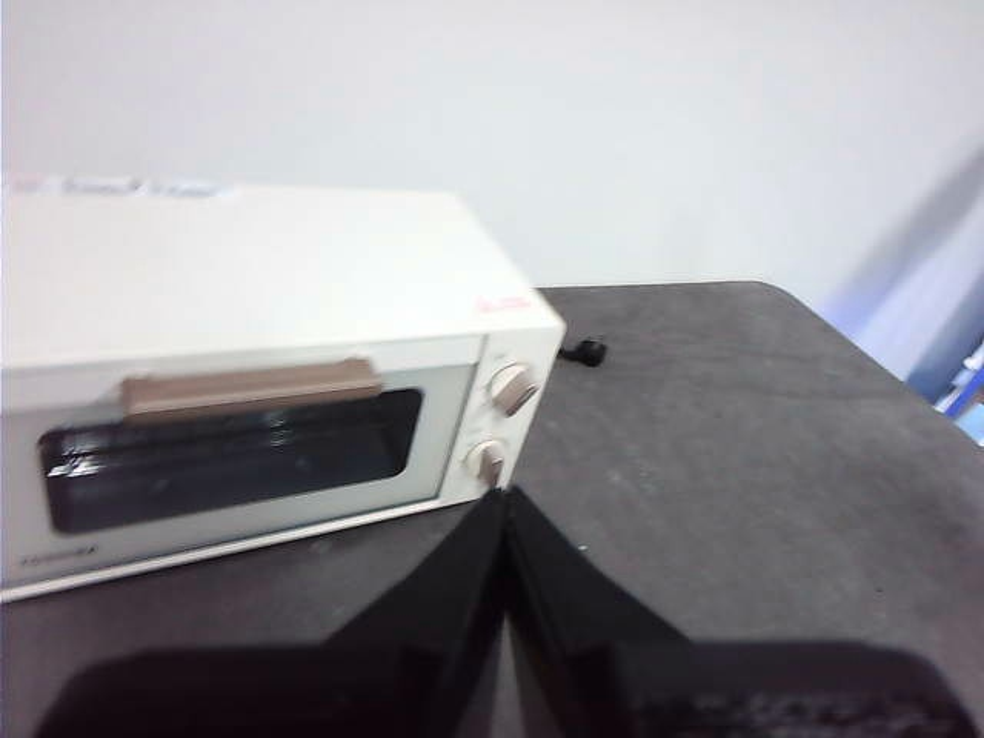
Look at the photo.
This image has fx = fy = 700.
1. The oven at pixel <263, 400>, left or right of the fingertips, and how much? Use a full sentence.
Compared with the fingertips, the oven at pixel <263, 400> sits off to the side by 13.3 centimeters left.
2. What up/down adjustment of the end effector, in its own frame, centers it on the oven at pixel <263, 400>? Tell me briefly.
Shift 7.9 centimeters down.
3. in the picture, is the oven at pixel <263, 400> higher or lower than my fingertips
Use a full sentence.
In the picture, the oven at pixel <263, 400> appears higher than the fingertips.
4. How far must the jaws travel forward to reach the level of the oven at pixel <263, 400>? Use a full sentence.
The forward distance from the fingertips along the gripper's pointing direction to the oven at pixel <263, 400> is 24.8 centimeters.
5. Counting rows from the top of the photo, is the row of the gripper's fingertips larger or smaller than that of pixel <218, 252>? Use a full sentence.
The row number is larger for the gripper's fingertips.
